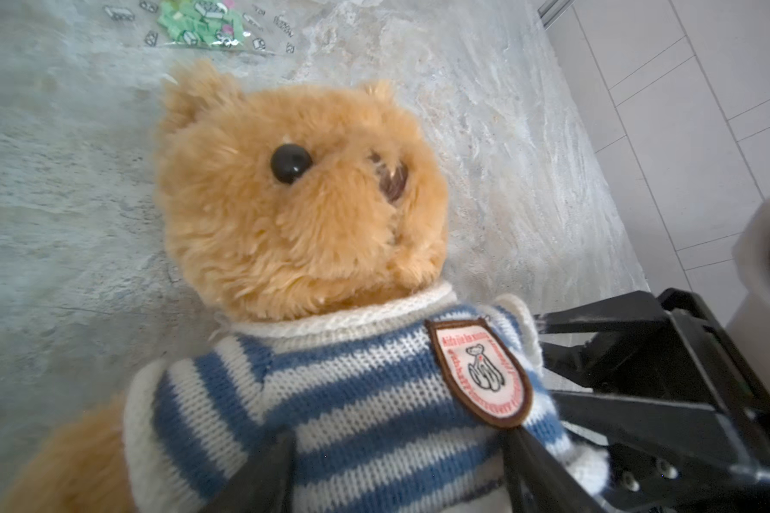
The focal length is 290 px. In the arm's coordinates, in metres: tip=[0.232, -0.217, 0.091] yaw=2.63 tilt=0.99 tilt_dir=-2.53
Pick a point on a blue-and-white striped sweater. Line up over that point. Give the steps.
Blue-and-white striped sweater: pixel (358, 399)
Spot straight below the gripper: (397, 438)
Offset right in the picture: about -0.019 m
Offset up in the picture: about 0.011 m
Picture right, in the arm's axes = (cos(yaw), sin(yaw)) = (cos(2.63), sin(2.63)) = (-0.872, 0.490)
Picture up, in the arm's axes = (-sin(yaw), cos(yaw)) = (-0.490, -0.872)
Move = offset right * picture right + offset up * picture up = -0.019 * (-0.872, 0.490) + 0.011 * (-0.490, -0.872) = (0.011, -0.019) m
New position = tip + move = (0.232, -0.217) + (0.011, -0.019) = (0.243, -0.236) m
Distance to move = sqrt(0.011^2 + (-0.019)^2) = 0.022 m
Lined up already (within 0.02 m)? 0.022 >= 0.02, so no
